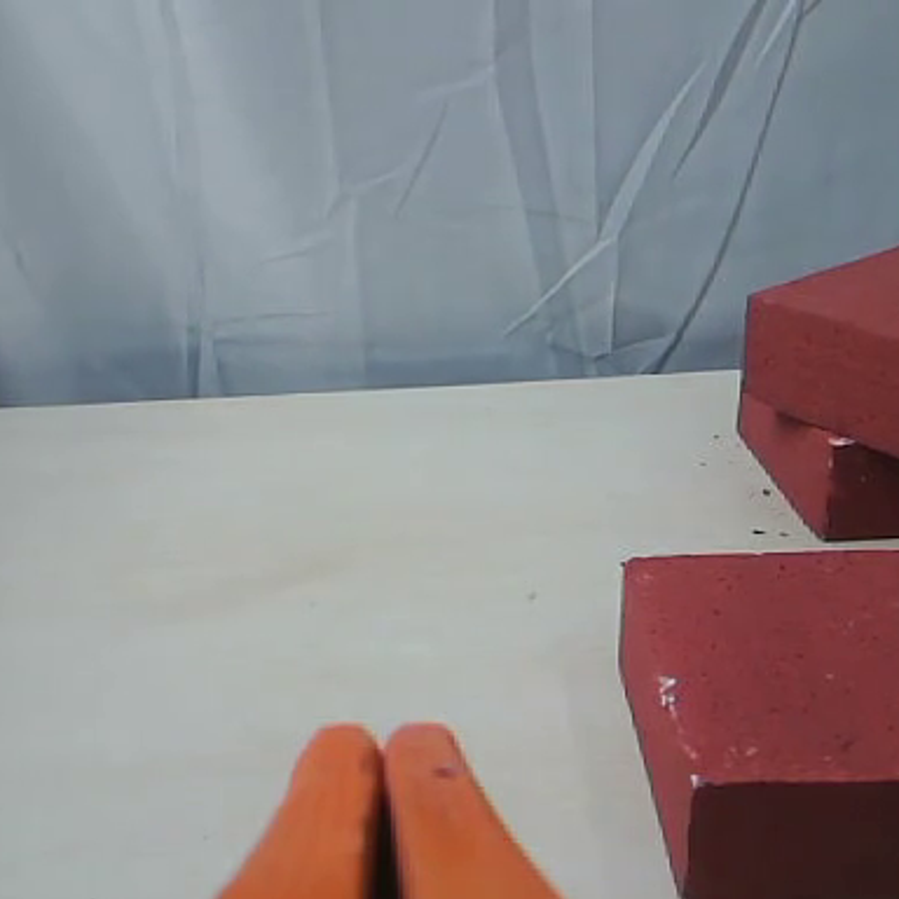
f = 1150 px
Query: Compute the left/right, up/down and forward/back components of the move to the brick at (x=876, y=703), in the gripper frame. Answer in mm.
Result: right 148, down 102, forward 200
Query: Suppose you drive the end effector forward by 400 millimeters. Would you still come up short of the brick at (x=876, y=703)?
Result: no
